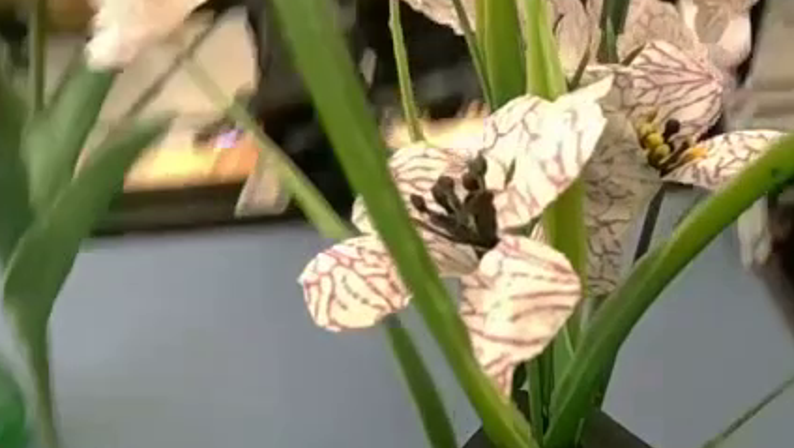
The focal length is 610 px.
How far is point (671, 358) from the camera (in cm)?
43.1
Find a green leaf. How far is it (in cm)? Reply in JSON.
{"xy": [60, 126], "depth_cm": 20.3}
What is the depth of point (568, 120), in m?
0.085
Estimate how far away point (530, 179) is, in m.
0.085
